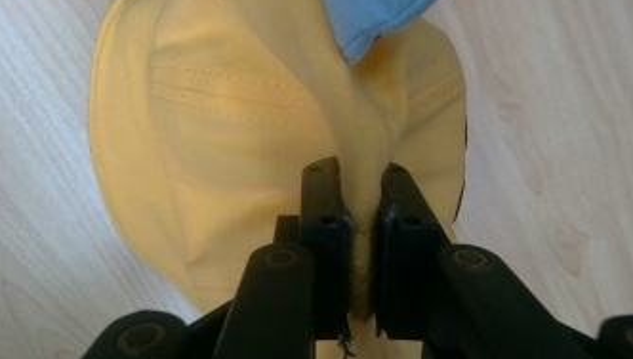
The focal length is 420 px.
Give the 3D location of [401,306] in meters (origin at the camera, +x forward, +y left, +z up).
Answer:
(0.082, -0.017, -0.025)

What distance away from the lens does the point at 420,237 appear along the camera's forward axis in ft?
0.255

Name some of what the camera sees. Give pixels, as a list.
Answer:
- yellow hat (222, 138)

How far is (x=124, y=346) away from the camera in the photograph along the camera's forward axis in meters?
0.057

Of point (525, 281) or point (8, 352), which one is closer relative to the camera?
point (8, 352)

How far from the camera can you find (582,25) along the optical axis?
247mm

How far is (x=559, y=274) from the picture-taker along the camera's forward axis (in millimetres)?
278

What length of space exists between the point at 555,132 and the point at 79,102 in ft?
0.883

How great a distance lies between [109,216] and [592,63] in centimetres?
29.1

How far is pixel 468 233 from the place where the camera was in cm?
25.8

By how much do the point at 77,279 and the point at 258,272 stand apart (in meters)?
0.187

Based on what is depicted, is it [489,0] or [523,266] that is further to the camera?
[523,266]

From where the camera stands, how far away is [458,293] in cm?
6.4

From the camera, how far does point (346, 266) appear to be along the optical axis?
80 millimetres

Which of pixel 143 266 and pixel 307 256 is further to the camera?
pixel 143 266

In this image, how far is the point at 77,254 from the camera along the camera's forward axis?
0.689 feet

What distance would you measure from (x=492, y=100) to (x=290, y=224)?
195 mm

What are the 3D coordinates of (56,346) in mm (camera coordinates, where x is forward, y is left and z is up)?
(217, 138, -88)
